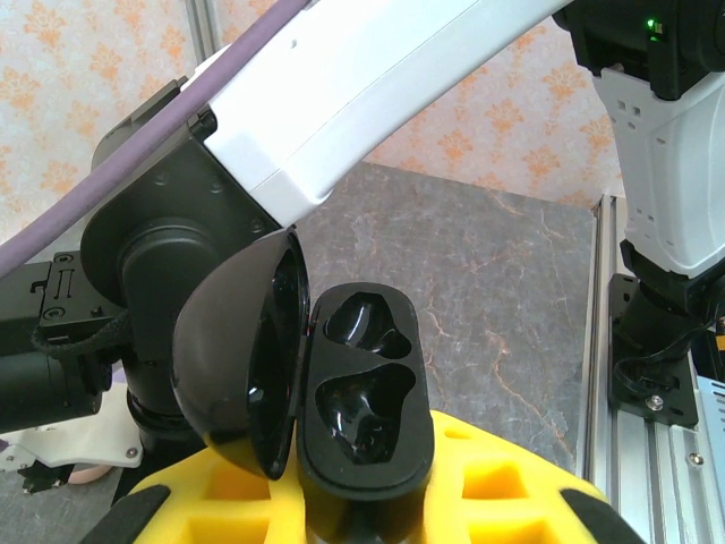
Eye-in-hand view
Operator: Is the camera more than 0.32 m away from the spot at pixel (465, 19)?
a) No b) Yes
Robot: a
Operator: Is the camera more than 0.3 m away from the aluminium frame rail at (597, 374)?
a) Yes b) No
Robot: a
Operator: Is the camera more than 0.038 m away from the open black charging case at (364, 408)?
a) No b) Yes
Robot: b
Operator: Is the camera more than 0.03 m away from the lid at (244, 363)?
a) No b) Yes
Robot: b
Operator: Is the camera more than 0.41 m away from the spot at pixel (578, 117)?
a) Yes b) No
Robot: a
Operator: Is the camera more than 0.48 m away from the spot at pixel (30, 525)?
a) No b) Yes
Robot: a
